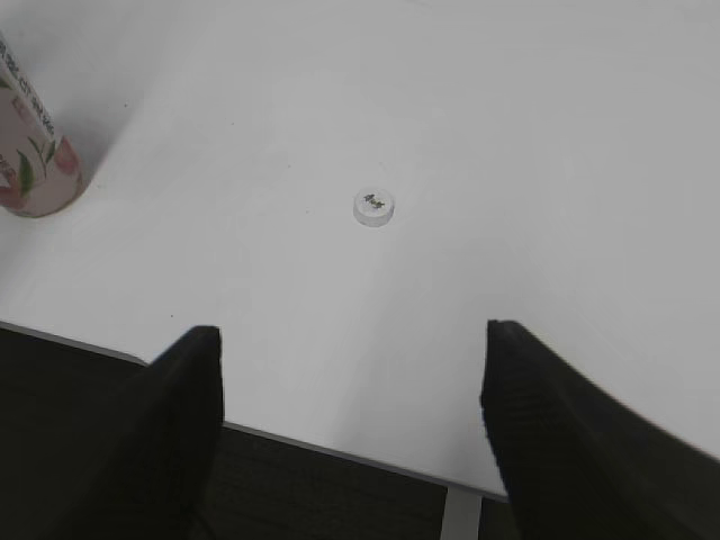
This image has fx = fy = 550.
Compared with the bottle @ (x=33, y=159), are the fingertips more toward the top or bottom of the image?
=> bottom
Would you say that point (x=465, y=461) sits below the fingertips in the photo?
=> yes
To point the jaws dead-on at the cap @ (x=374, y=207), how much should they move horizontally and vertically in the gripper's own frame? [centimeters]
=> right by 1.8 centimeters and down by 7.4 centimeters
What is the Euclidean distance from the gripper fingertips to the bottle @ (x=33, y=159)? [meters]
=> 0.346 meters
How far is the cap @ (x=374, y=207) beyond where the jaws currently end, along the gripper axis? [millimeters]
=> 301 millimeters
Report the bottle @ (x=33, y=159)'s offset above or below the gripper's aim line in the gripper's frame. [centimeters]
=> down by 2.7 centimeters
